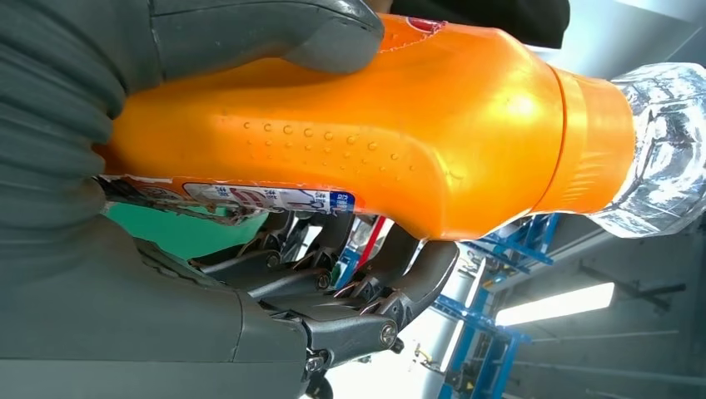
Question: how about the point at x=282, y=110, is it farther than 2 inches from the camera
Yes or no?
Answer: yes

